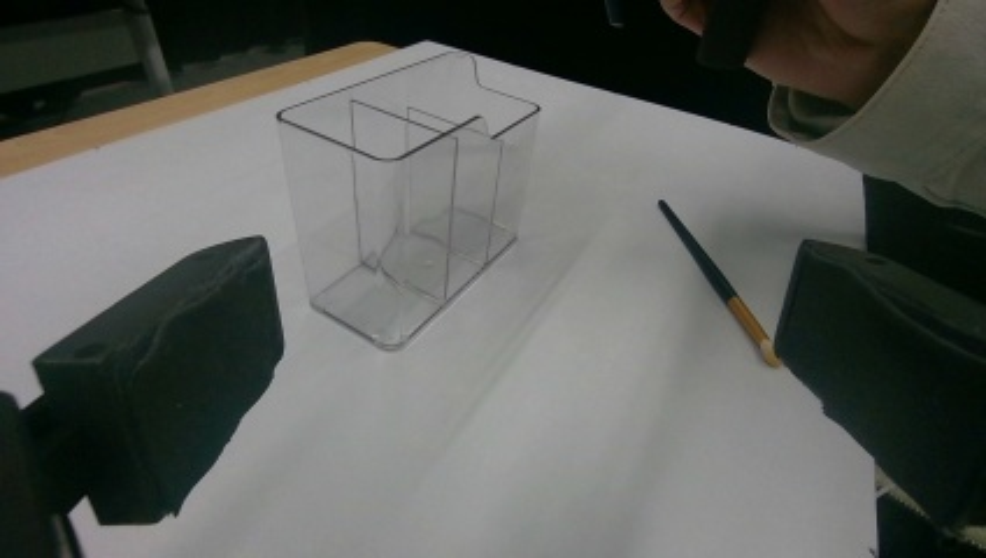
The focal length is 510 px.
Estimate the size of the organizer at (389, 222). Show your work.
True span ≈ 12.2 cm
Edge pixels: (399, 69), (442, 307)
Span in pixels = √((442 - 399)² + (307 - 69)²) = 242 px
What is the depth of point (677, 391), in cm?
24.2
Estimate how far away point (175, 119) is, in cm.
43.6
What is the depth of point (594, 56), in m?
0.803
